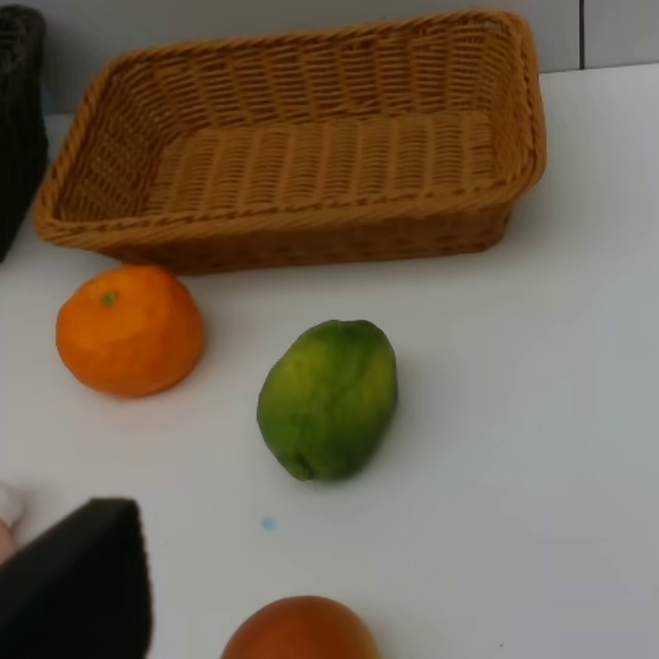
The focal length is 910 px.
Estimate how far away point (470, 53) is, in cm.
64.5
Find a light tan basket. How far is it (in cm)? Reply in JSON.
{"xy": [300, 162], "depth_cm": 63.6}
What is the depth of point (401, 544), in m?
0.425
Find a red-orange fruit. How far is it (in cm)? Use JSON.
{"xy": [297, 629], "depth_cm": 34.9}
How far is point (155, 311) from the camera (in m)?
0.484
